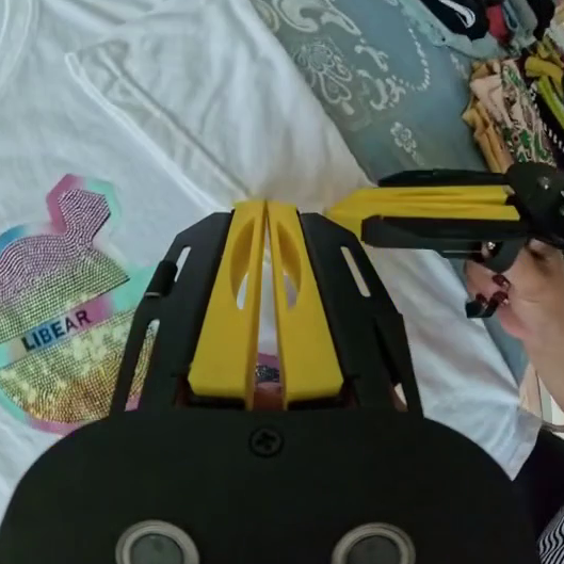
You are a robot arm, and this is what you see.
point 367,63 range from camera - 28.2cm
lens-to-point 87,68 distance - 13.7cm
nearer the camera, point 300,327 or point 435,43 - point 300,327
